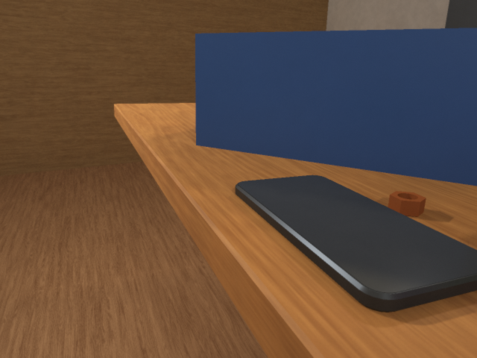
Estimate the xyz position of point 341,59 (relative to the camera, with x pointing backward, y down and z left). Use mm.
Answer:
(-338, -106, -91)

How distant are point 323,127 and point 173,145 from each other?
17.3 cm

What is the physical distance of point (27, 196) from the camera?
2521mm

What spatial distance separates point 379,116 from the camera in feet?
1.094

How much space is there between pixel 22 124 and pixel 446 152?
10.579 feet

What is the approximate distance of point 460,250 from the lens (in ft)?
0.586

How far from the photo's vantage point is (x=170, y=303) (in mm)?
1432

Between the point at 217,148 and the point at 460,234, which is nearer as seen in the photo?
the point at 460,234

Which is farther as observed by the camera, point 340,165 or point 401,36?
point 340,165

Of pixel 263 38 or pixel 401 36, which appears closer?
pixel 401 36

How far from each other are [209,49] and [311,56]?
0.111m

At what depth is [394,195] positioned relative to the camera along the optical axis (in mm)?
250

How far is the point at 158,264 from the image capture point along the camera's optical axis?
1.712 meters

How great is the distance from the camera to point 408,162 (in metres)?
0.331

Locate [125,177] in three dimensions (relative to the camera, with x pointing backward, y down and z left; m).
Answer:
(-2.984, -0.009, 0.881)

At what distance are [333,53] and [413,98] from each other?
7.9 cm

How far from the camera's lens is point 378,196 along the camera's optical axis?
0.278 m
